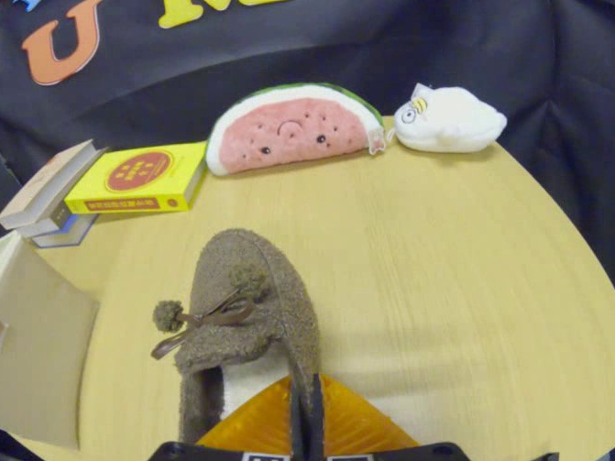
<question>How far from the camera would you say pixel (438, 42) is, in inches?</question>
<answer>21.7</answer>
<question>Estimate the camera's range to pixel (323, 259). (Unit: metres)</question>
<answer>0.345</answer>
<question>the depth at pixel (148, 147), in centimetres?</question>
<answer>75.8</answer>
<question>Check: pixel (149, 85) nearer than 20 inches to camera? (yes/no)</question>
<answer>no</answer>
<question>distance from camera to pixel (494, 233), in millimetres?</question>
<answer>339</answer>
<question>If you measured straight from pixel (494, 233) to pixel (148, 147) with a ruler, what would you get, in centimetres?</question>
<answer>88.8</answer>
